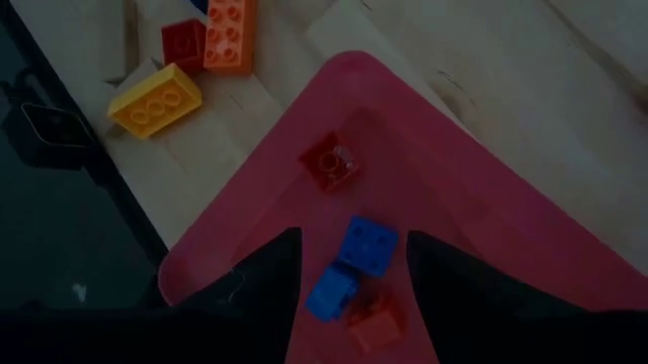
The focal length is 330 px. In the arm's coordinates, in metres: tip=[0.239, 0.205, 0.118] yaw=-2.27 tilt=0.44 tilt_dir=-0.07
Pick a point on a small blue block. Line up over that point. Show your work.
Small blue block: at (370, 243)
Where the gripper would land: (390, 209)
Error right in the image: about -0.011 m
Error up in the image: about -0.021 m
Image right, in the arm's axes = (cos(yaw), sin(yaw)) = (cos(-2.27), sin(-2.27)) = (-0.644, -0.765)
Image up, in the arm's axes = (-sin(yaw), cos(yaw)) = (0.765, -0.644)
Move = error right * image right + error up * image up = -0.011 * (-0.644, -0.765) + (-0.021) * (0.765, -0.644) = (-0.009, 0.022) m
New position = tip + move = (0.239, 0.205) + (-0.009, 0.022) = (0.230, 0.227) m
Distance to move = sqrt((-0.009)^2 + 0.022^2) = 0.024 m
Lined up already (within 0.02 m)? 0.024 >= 0.02, so no
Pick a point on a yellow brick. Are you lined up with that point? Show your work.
Yellow brick: at (165, 96)
Where the gripper would land: (390, 209)
Error right in the image: about -0.169 m
Error up in the image: about 0.085 m
Image right, in the arm's axes = (cos(yaw), sin(yaw)) = (cos(-2.27), sin(-2.27)) = (-0.644, -0.765)
Image up, in the arm's axes = (-sin(yaw), cos(yaw)) = (0.765, -0.644)
Move = error right * image right + error up * image up = -0.169 * (-0.644, -0.765) + 0.085 * (0.765, -0.644) = (0.174, 0.075) m
New position = tip + move = (0.239, 0.205) + (0.174, 0.075) = (0.413, 0.280) m
Distance to move = sqrt(0.174^2 + 0.075^2) = 0.189 m
Lined up (within 0.02 m)? 0.189 >= 0.02, so no
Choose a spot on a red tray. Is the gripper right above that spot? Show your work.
Red tray: at (432, 186)
Where the gripper would land: (390, 209)
Error right in the image: about 0.028 m
Error up in the image: about 0.016 m
Image right, in the arm's axes = (cos(yaw), sin(yaw)) = (cos(-2.27), sin(-2.27)) = (-0.644, -0.765)
Image up, in the arm's axes = (-sin(yaw), cos(yaw)) = (0.765, -0.644)
Move = error right * image right + error up * image up = 0.028 * (-0.644, -0.765) + 0.016 * (0.765, -0.644) = (-0.006, -0.032) m
New position = tip + move = (0.239, 0.205) + (-0.006, -0.032) = (0.233, 0.173) m
Distance to move = sqrt((-0.006)^2 + (-0.032)^2) = 0.033 m
Lined up (within 0.02 m)? 0.033 >= 0.02, so no
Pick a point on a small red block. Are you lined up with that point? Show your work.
Small red block: at (183, 34)
Where the gripper would land: (390, 209)
Error right in the image: about -0.157 m
Error up in the image: about 0.133 m
Image right, in the arm's axes = (cos(yaw), sin(yaw)) = (cos(-2.27), sin(-2.27)) = (-0.644, -0.765)
Image up, in the arm's axes = (-sin(yaw), cos(yaw)) = (0.765, -0.644)
Move = error right * image right + error up * image up = -0.157 * (-0.644, -0.765) + 0.133 * (0.765, -0.644) = (0.203, 0.034) m
New position = tip + move = (0.239, 0.205) + (0.203, 0.034) = (0.442, 0.239) m
Distance to move = sqrt(0.203^2 + 0.034^2) = 0.206 m
Lined up (within 0.02 m)? 0.206 >= 0.02, so no
